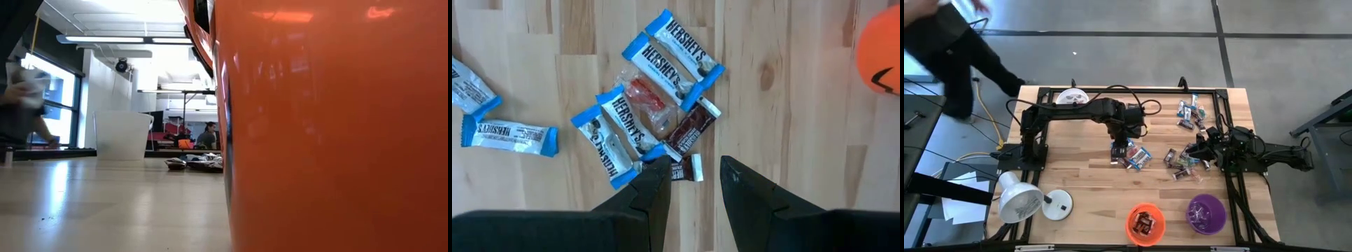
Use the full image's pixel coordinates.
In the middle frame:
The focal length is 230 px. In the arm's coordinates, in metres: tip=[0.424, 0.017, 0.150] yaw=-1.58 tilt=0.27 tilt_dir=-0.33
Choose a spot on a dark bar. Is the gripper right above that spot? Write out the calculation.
Dark bar: pixel (690, 130)
Going straight down, the gripper lands at: (676, 132)
Error right in the picture ≈ 0.017 m
Error up in the picture ≈ 0.001 m
Picture right, in the arm's axes = (cos(yaw), sin(yaw)) = (cos(-1.58), sin(-1.58)) = (-0.009, -1.000)
Picture up, in the arm's axes = (-sin(yaw), cos(yaw)) = (1.000, -0.009)
Move = error right × picture right + error up × picture up = 0.017 × (-0.009, -1.000) + 0.001 × (1.000, -0.009) = (0.001, -0.017) m
Goal = tip + move = (0.424, 0.017) + (0.001, -0.017) = (0.425, 0.000) m
Distance to move = √(0.001² + (-0.017)²) = 0.017 m
Lined up (within 0.02 m)? 0.017 < 0.02, so yes
